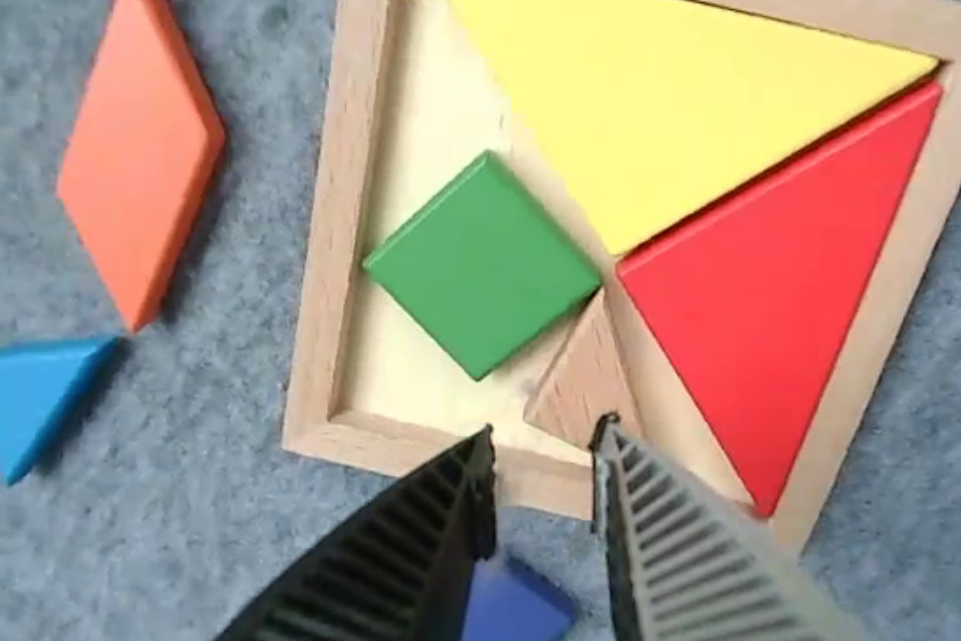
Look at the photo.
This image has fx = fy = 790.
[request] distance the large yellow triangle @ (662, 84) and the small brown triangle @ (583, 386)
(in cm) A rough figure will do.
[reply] 6 cm
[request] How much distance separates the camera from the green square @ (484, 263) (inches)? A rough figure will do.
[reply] 6 in
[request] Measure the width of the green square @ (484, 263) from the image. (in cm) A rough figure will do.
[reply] 4 cm
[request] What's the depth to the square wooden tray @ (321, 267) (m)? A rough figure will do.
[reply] 0.17 m
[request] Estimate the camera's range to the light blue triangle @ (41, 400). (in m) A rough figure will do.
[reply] 0.18 m
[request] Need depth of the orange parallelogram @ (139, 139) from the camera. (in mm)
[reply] 156 mm
